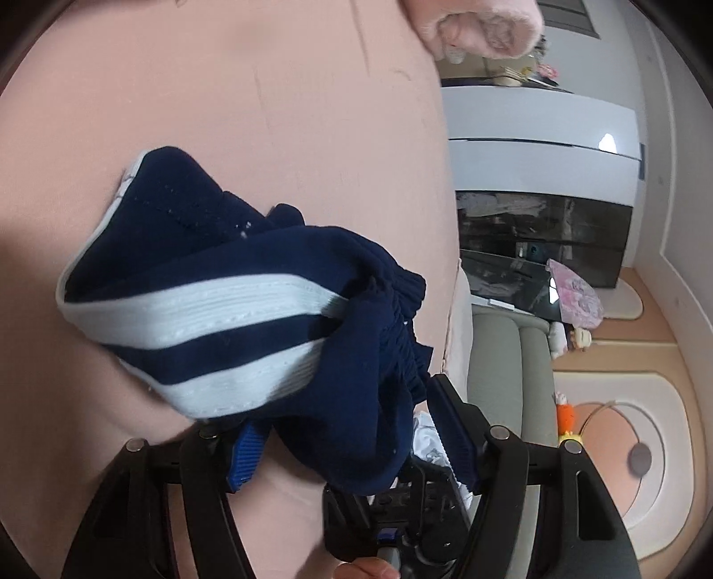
What's the distance to pixel (x=487, y=334) from the camera position, in centimetres? Number only. -> 143
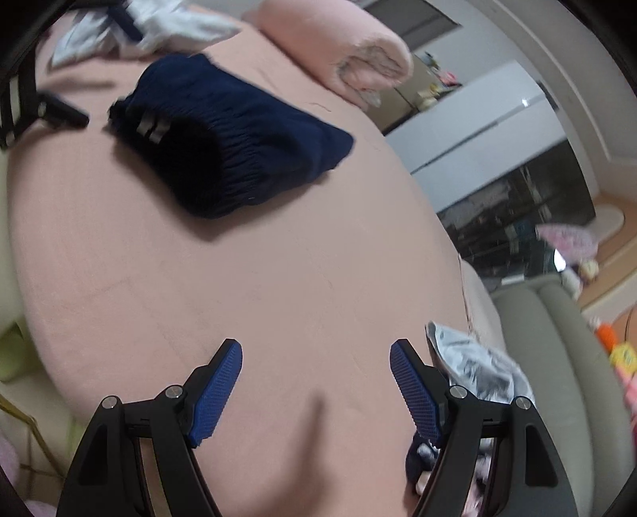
What's the distance to pixel (x=519, y=259) from the camera position, in centimetres? Number only. -> 170
